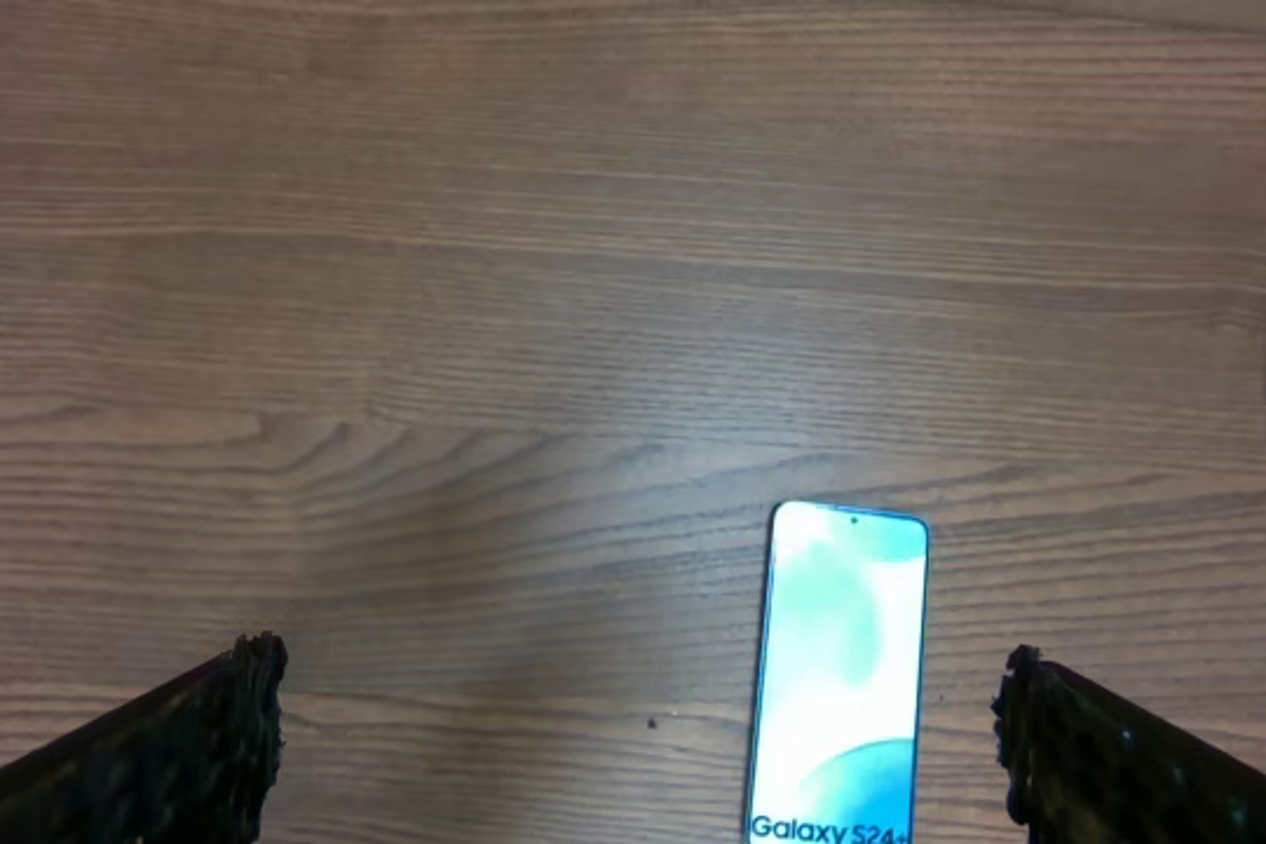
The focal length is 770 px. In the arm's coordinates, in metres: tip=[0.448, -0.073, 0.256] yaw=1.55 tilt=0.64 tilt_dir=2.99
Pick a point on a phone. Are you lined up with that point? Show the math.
Phone: at (831, 777)
Where the gripper would land if it went straight down: (587, 596)
Offset right in the image: about 0.110 m
Offset up in the image: about -0.078 m
Image right, in the arm's axes = (cos(yaw), sin(yaw)) = (cos(1.55), sin(1.55)) = (0.021, 1.000)
Image up, in the arm's axes = (-sin(yaw), cos(yaw)) = (-1.000, 0.021)
Move = offset right * image right + offset up * image up = 0.110 * (0.021, 1.000) + (-0.078) * (-1.000, 0.021) = (0.080, 0.108) m
New position = tip + move = (0.448, -0.073) + (0.080, 0.108) = (0.528, 0.035) m
Distance to move = sqrt(0.080^2 + 0.108^2) = 0.134 m
Lined up (within 0.02 m)? 0.134 >= 0.02, so no
